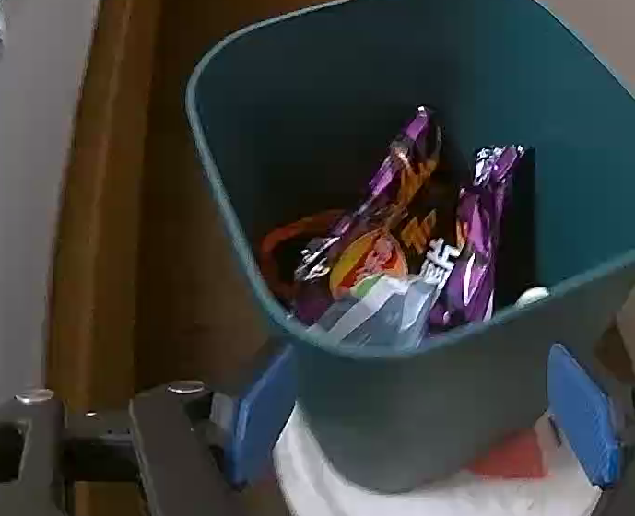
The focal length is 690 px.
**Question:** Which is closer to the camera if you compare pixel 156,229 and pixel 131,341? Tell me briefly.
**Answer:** Pixel 131,341 is the nearer one.

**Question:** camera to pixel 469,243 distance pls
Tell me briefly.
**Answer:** 15.8 in.

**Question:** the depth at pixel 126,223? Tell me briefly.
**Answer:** The camera is 24.7 in from pixel 126,223.

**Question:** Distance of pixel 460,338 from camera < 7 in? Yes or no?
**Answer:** No

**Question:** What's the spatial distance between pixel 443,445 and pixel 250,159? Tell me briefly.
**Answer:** Straight line: 8.6 in.

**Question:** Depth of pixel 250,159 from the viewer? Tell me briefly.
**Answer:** I'd estimate 17.2 in.

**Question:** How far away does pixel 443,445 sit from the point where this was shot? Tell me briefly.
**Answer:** Somewhere near 16.6 in.

